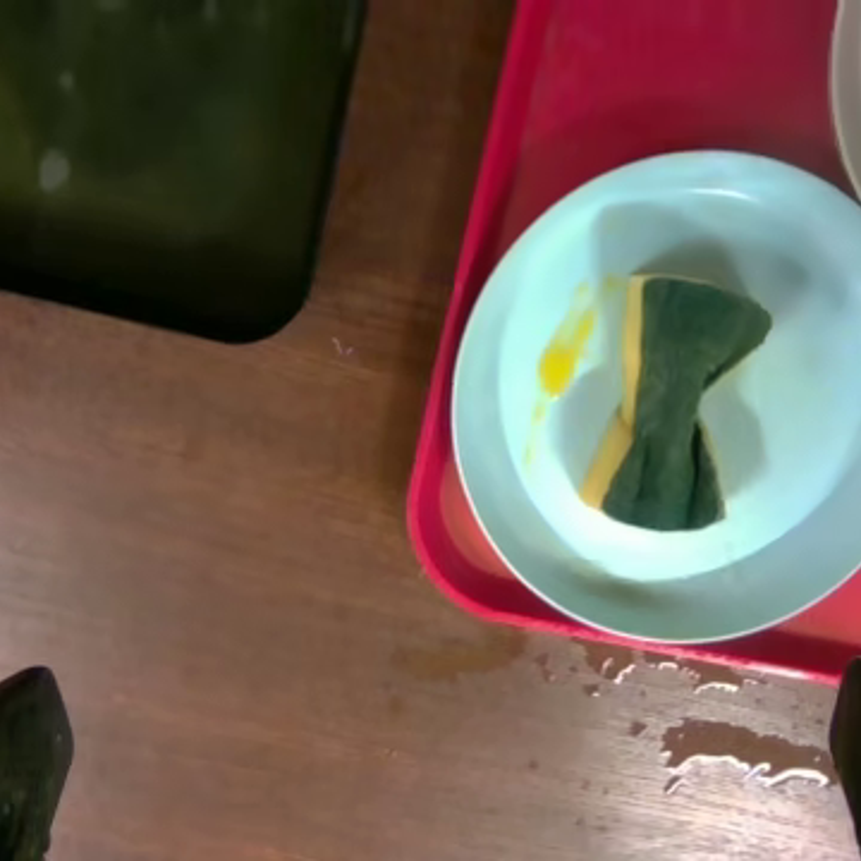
Input: Would pushing the sponge toward the gripper mean moving it rightward in the camera's view?
Output: no
Input: Assuming x increases rightward, does the sponge have a larger x-coordinate than the image's centre pixel?
Output: yes
Input: If I add a logo on one half, which half makes it overlap the part of the tray @ 637,80, right or left?
Output: right
